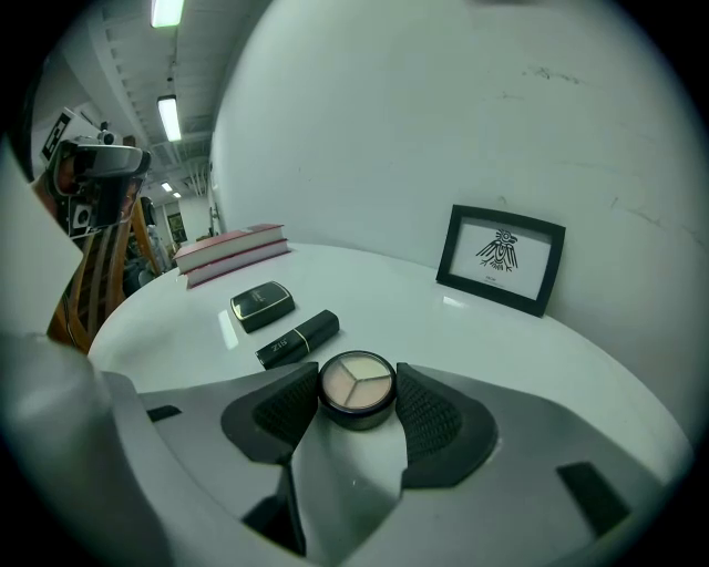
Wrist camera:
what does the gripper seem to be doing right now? it seems to be picking up or placing a small makeup pot with three pale shades in it.
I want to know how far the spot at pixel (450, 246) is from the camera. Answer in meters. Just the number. 0.21
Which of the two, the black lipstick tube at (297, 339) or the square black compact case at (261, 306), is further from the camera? square black compact case
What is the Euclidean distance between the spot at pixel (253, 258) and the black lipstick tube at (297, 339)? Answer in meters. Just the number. 0.30
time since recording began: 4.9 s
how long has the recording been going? it's been going for 4.9 seconds.
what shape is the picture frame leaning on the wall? it's rectangular.
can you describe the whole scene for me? a gripper is over a glossy white table, with a small round makeup palette between its fingers. a black compact, a black tube and a couple of books are on the left, and a black-framed bird drawing stands against the wall on the right. behind it all there's a room with ceiling lights and some equipment.
